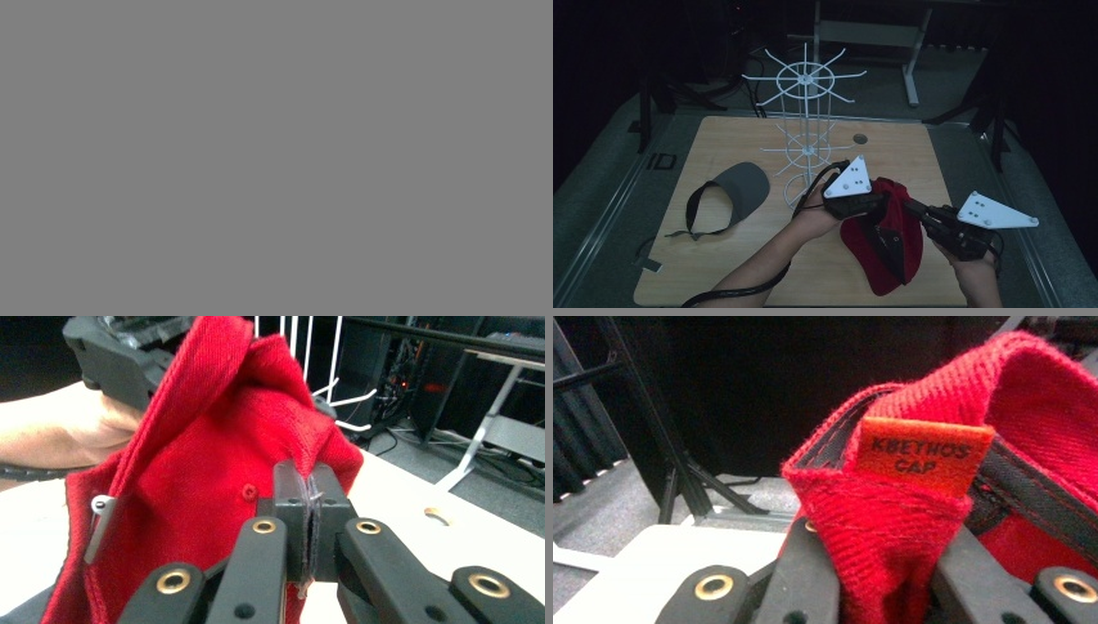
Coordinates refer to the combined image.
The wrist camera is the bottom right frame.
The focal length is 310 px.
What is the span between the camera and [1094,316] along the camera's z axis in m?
0.127

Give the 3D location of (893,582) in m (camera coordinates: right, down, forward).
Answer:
(0.015, 0.025, 0.070)

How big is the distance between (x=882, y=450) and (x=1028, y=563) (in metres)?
0.075

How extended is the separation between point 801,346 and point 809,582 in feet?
3.853

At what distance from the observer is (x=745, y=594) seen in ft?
0.202

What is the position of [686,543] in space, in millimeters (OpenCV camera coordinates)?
(-234, 125, 531)

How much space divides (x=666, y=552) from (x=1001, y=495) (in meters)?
0.548

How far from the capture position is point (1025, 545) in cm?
9.8

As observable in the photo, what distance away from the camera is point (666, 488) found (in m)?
1.460

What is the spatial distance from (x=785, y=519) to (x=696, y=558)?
101.6 cm

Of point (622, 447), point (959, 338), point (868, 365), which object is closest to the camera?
point (959, 338)

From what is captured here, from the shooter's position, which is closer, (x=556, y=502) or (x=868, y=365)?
(x=868, y=365)

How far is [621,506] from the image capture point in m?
1.810

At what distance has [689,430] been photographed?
1476 millimetres

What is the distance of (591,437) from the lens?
6.846 ft

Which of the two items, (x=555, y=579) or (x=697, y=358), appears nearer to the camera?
(x=697, y=358)

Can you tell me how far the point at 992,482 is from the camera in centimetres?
8.7
